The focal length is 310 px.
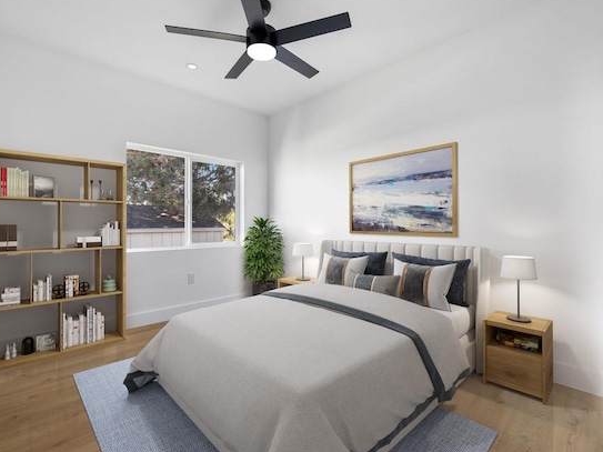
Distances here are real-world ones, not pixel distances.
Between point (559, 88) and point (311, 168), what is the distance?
270cm

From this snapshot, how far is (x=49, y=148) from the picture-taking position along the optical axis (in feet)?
10.3

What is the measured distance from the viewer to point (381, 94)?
140 inches

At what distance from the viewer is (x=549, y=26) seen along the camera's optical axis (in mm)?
2471

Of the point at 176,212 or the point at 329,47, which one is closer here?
the point at 329,47

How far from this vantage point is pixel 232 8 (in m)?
2.52

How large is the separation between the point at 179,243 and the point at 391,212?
9.23ft

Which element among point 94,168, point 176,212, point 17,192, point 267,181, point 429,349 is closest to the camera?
point 429,349

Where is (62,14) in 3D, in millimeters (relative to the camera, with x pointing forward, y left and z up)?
(2600, 1985, 1754)

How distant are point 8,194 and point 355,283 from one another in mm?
3202

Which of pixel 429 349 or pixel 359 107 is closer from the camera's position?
pixel 429 349

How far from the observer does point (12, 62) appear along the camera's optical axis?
293cm

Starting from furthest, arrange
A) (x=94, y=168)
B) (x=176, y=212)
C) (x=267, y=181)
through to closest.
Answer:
(x=267, y=181)
(x=176, y=212)
(x=94, y=168)

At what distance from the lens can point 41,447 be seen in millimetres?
1759

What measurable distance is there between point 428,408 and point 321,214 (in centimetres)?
273

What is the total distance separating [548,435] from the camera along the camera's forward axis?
1.83 m

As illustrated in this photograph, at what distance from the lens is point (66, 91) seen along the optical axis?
127 inches

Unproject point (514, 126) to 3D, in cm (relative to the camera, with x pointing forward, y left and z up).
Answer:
(263, -180, 84)

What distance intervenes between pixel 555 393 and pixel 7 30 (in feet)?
18.0

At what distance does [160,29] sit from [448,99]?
2.75 m

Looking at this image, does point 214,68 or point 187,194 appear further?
point 187,194

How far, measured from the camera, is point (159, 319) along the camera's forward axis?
3.89 m

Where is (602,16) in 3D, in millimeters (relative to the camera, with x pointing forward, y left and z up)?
(2254, -2164, 1509)
